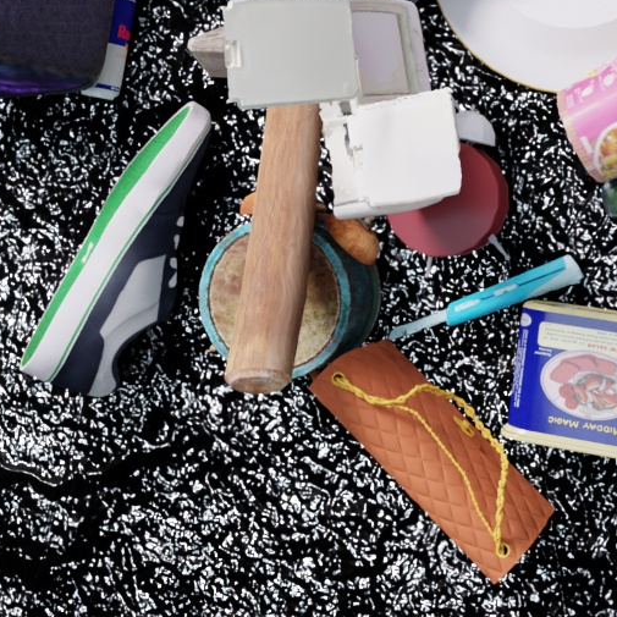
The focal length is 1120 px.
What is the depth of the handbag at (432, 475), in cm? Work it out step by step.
Opposite edges: (347, 352), (531, 546)
Real size parallel to the image plane: about 18.2 cm
Size in pixels = sqrt((531 - 347)^2 + (546 - 352)^2) = 267 px
Distance = focal length * real size / size in pixels = 1120 * 18.2 / 267 = 76.3 cm
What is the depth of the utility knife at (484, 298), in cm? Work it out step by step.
Opposite edges: (393, 340), (578, 265)
Real size parallel to the image plane: about 14.4 cm
Size in pixels = sqrt((578 - 393)^2 + (340 - 265)^2) = 200 px
Distance = focal length * real size / size in pixels = 1120 * 14.4 / 200 = 80.6 cm
